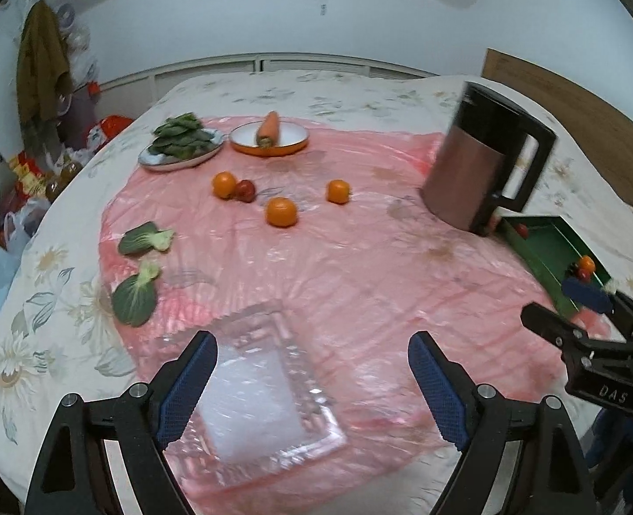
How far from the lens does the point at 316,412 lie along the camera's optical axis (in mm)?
196

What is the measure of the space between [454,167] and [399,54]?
1.922 meters

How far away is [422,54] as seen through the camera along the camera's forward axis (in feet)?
5.199

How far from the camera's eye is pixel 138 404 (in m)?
0.059

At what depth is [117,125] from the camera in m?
1.320

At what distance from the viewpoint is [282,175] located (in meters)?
0.438

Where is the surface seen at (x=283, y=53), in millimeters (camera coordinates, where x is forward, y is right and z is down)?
(1511, -226, -1458)

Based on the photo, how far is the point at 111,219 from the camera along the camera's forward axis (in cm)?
31.6

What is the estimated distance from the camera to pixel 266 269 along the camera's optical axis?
0.301 meters

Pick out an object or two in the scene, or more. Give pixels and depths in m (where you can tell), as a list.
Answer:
- green tray (546, 245)
- small red fruit (245, 190): 0.375 m
- carrot (270, 137): 0.471 m
- clear glass dish (260, 386)

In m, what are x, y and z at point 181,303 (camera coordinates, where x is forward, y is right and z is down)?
(0.256, -0.142, 0.049)

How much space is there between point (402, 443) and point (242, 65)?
7.003ft

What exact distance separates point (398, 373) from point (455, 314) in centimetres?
10.3

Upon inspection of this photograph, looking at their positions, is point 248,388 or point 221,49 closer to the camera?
point 248,388

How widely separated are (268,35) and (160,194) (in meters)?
1.764

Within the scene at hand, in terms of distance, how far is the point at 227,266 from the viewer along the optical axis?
297 mm

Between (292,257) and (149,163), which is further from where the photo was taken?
(149,163)

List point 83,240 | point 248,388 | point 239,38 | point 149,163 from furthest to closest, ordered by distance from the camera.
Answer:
point 239,38 → point 149,163 → point 83,240 → point 248,388
